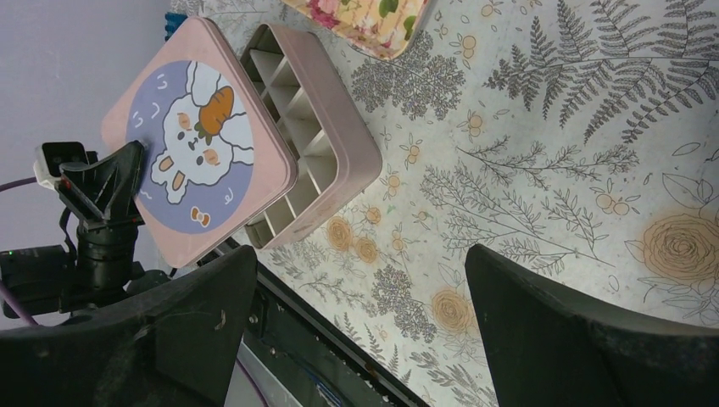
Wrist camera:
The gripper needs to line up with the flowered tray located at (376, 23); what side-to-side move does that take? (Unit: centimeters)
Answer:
1.2 cm to the right, roughly.
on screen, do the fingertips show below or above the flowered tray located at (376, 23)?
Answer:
In the photo, the fingertips are below the flowered tray located at (376, 23).
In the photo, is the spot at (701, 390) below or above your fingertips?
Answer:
The spot at (701, 390) appears below the fingertips in the photo.
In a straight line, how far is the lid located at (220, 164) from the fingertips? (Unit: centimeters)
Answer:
Approximately 22.6 cm.
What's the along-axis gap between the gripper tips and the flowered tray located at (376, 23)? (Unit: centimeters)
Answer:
About 25.8 cm along the axis.
